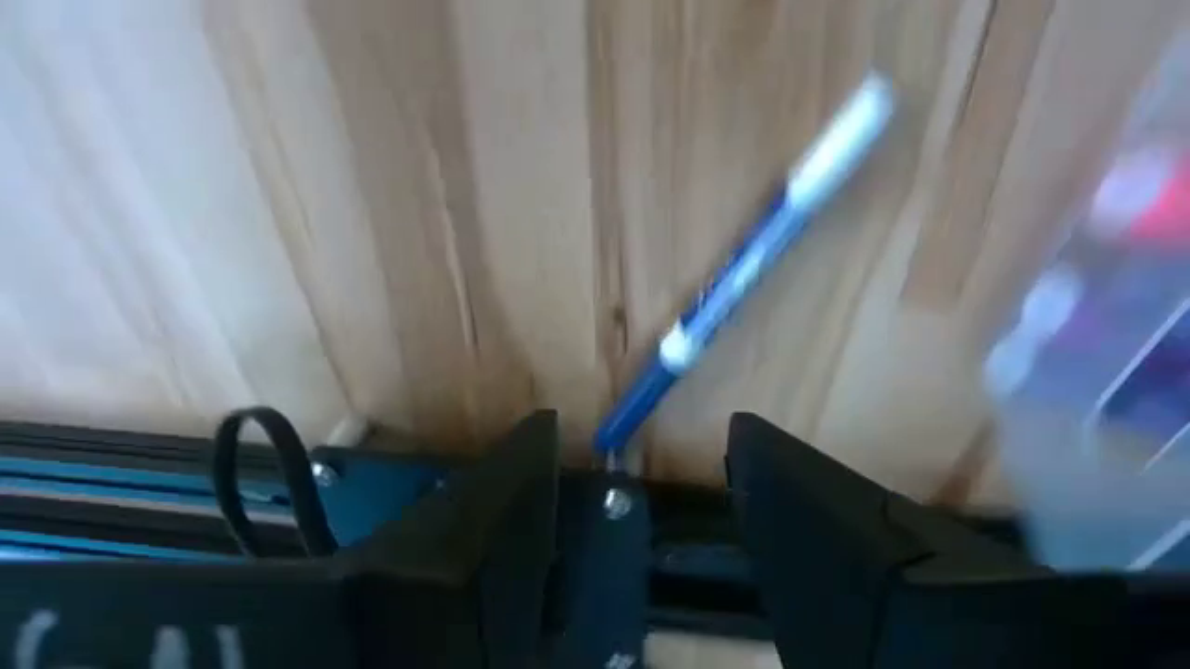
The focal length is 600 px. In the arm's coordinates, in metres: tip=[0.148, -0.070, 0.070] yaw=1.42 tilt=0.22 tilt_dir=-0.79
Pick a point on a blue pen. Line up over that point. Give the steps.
Blue pen: at (837, 151)
Going straight down, the gripper lands at: (670, 273)
Gap right in the picture ≈ 0.039 m
Gap up in the picture ≈ 0.038 m
Picture right, in the arm's axes = (cos(yaw), sin(yaw)) = (cos(1.42), sin(1.42)) = (0.150, 0.989)
Picture up, in the arm's axes = (-sin(yaw), cos(yaw)) = (-0.989, 0.150)
Move = gap right * picture right + gap up * picture up = 0.039 * (0.150, 0.989) + 0.038 * (-0.989, 0.150) = (-0.032, 0.044) m
New position = tip + move = (0.148, -0.070) + (-0.032, 0.044) = (0.116, -0.026) m
Length of the move = sqrt((-0.032)^2 + 0.044^2) = 0.054 m
Lined up already (within 0.02 m)? 0.054 >= 0.02, so no
